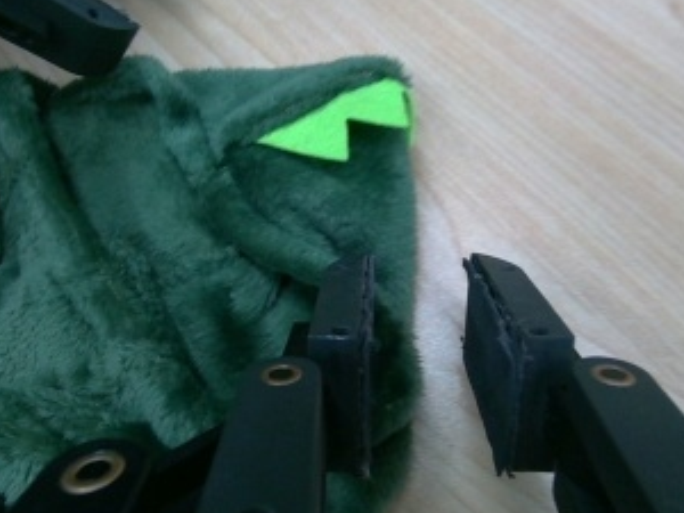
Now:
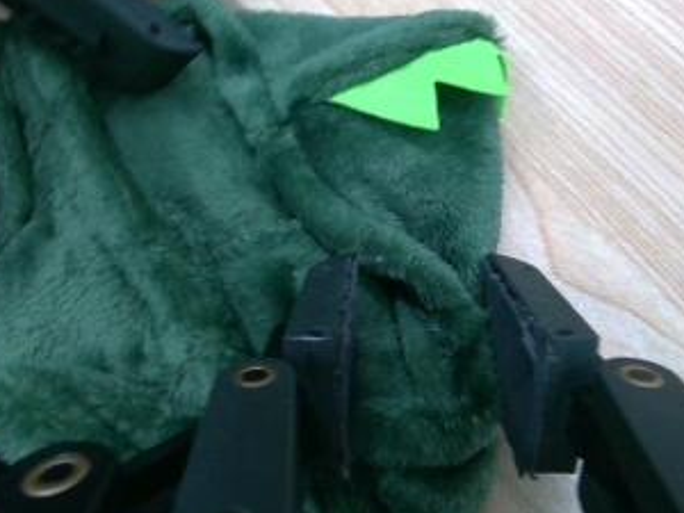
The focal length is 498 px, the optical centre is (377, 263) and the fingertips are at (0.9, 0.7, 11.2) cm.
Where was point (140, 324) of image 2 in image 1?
[86, 346]
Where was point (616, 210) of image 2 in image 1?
[522, 219]
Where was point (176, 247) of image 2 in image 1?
[118, 276]
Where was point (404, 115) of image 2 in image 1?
[320, 149]
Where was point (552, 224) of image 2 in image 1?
[465, 236]
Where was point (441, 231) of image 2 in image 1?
[359, 249]
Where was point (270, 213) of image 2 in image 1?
[207, 242]
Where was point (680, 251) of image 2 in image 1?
[580, 252]
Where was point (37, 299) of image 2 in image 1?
[0, 331]
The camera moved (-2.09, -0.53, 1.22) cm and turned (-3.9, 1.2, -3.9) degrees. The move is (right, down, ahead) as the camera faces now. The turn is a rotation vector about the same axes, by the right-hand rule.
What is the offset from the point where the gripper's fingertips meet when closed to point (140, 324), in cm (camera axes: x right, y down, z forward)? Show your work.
Match in image 1: (86, 346)
Lens distortion: small
Corrected for the turn = (86, 346) rotated by (3.9, -1.2, 3.9) degrees = (70, 292)
Parallax in x = 70 - 140 = -70 px
Pixels from centre = 70 - 377 = -307 px
Depth = (focal length * move right - pixels from centre * move ahead) / parallax = (498 * (-2.09) - (-307) * 1.22) / (-70) = (-1040.82 - (-374.54)) / (-70) = -666.28 / (-70) = 9.5 cm
Right of the camera = (x - centre x) * depth / focal length = (140 - 377) * 9.5 / 498 = -4.5 cm
Down from the camera = (y - centre y) * depth / focal length = (324 - 263) * 9.5 / 498 = 1.2 cm
From the fingertips = (right, down, depth) - fingertips = (-4.5, 1.2, 9.5) - (0.9, 0.7, 11.2) = (-5.4, 0.5, -1.7) cm
Between the fingers? no
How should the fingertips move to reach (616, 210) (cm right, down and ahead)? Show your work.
Match in image 1: (522, 219)
Lens distortion: small
Corrected for the turn = (522, 219) rotated by (3.9, -1.2, 3.9) degrees = (516, 195)
Parallax in x = 516 - 616 = -100 px
Pixels from centre = 516 - 377 = 139 px
Depth = (focal length * move right - pixels from centre * move ahead) / parallax = (498 * (-2.09) - 139 * 1.22) / (-100) = (-1040.82 - 169.58) / (-100) = -1210.4 / (-100) = 12.1 cm
Right of the camera = (x - centre x) * depth / focal length = (616 - 377) * 12.1 / 498 = 5.8 cm
Down from the camera = (y - centre y) * depth / focal length = (210 - 263) * 12.1 / 498 = -1.3 cm
From the fingertips = (right, down, depth) - fingertips = (5.8, -1.3, 12.1) - (0.9, 0.7, 11.2) = (4.9, -2.0, 0.9) cm
Between the fingers? maybe
